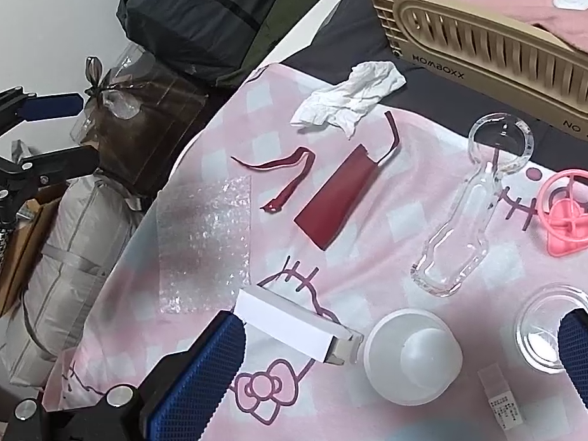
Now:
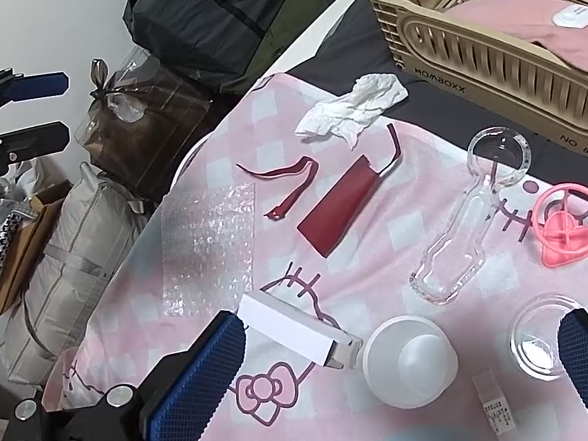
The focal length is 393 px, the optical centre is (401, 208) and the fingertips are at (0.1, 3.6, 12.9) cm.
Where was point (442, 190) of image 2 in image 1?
[443, 179]
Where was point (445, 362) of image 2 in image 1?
[449, 356]
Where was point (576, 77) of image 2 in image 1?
[580, 59]
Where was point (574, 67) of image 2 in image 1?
[577, 49]
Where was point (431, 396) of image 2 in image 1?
[435, 392]
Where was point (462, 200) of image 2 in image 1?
[464, 188]
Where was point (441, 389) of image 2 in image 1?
[445, 385]
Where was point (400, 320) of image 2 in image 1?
[402, 314]
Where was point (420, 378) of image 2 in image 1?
[423, 373]
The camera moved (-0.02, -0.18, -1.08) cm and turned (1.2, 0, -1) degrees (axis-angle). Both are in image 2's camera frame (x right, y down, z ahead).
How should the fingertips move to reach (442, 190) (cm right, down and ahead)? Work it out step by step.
Match in image 1: (443, 179)
Lens distortion: small
Without the rotation = (443, 179) rotated by (-1.2, 0, 1) degrees = (443, 188)
Disparity in y = 188 - 190 = -2 px, too small to triangulate
Estimated depth ≈ 36.9 cm
Right of the camera = (x - centre x) * depth / focal length = (442 - 401) * 36.9 / 393 = 3.8 cm
Down from the camera = (y - centre y) * depth / focal length = (190 - 208) * 36.9 / 393 = -1.7 cm
From the fingertips = (right, down, depth) - fingertips = (3.8, -1.7, 36.9) - (0.1, 3.6, 12.9) = (3.7, -5.3, 24.0) cm
Would closing now pinch that exact spot? no
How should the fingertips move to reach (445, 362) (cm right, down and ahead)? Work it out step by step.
Match in image 1: (449, 356)
Lens distortion: small
Without the rotation = (449, 356) rotated by (-1.2, 0, 1) degrees = (447, 366)
Disparity in y = 366 - 362 = 4 px, too small to triangulate
Estimated depth ≈ 26.0 cm
Right of the camera ≈ 3.1 cm
Down from the camera ≈ 10.9 cm
From the fingertips = (right, down, depth) - fingertips = (3.1, 10.9, 26.0) - (0.1, 3.6, 12.9) = (3.0, 7.3, 13.1) cm
Would closing now pinch that exact spot? no
